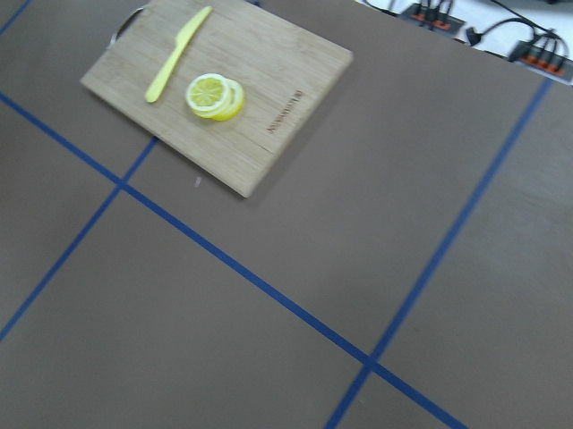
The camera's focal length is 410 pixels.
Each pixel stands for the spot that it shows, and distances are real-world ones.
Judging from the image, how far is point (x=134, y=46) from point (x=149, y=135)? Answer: 151mm
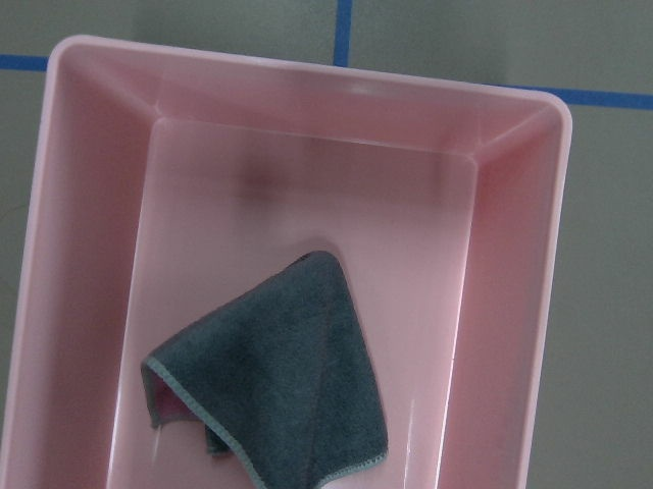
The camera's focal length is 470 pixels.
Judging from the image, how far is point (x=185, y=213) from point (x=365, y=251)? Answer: 125mm
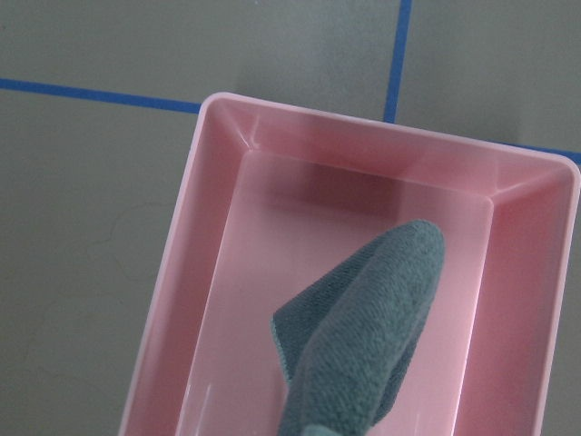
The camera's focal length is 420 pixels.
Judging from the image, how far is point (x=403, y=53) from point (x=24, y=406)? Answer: 461mm
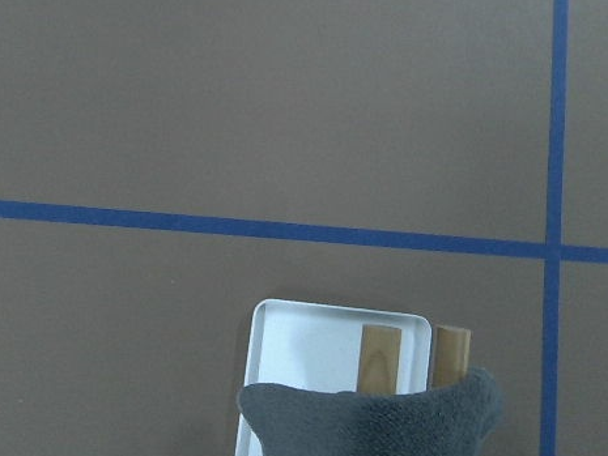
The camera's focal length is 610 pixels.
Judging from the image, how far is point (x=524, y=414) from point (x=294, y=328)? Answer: 151mm
